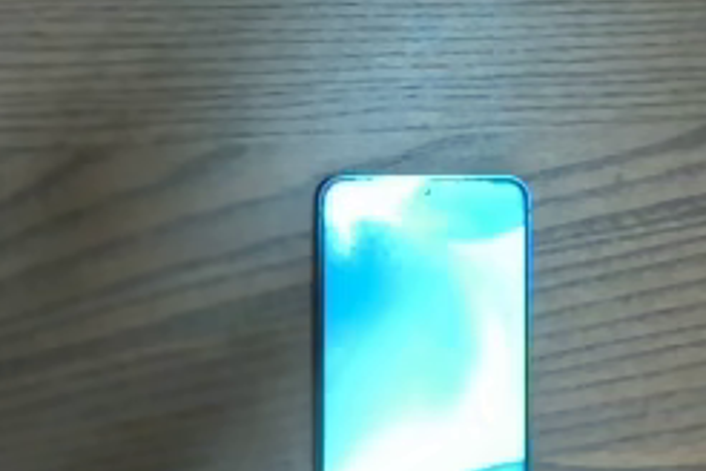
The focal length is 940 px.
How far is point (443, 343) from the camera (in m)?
0.329
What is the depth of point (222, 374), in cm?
32.5
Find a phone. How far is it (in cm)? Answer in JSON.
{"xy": [423, 234], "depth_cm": 32.9}
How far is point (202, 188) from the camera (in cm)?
32.6
